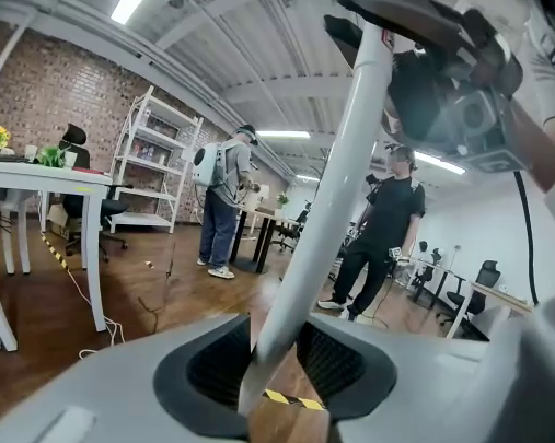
From where the picture was taken, the spot at (321, 133) is about 13.0 feet away.
Measured from the camera, the spot at (201, 171) is 4.7 feet away.
The depth at the spot at (305, 176) is 18.2 feet.
The z-distance from the camera to the spot at (252, 81) is 8.5 feet.
The depth of the spot at (191, 172) is 10.6 feet.
The range from the camera to the spot at (277, 151) is 18.3 feet.
Looking through the camera, the spot at (245, 114) is about 12.2 feet away.
